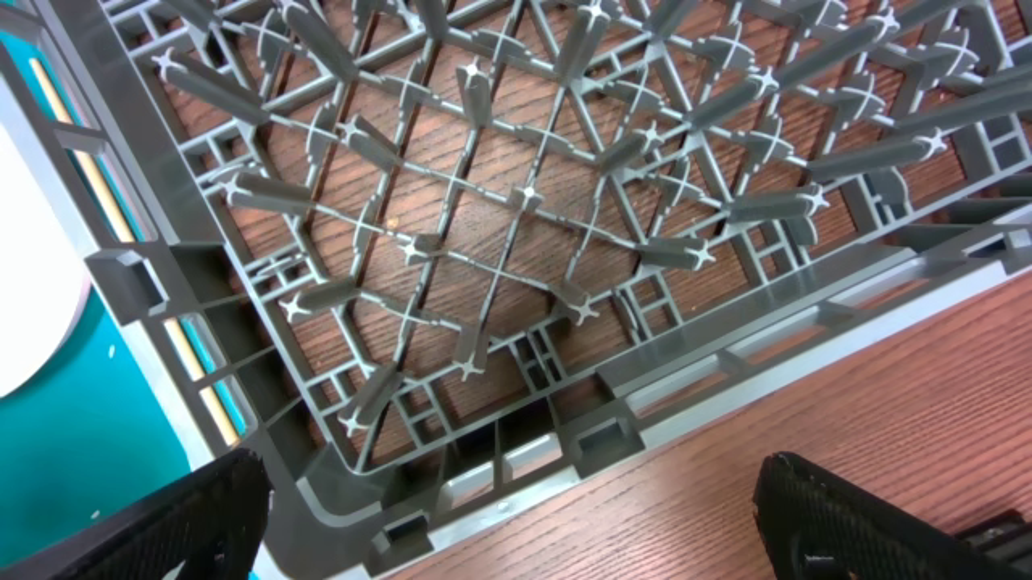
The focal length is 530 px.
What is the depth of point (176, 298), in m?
0.22
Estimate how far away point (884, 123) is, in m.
0.28
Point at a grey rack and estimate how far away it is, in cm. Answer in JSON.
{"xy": [366, 514], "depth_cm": 24.7}
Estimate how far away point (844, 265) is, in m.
0.27
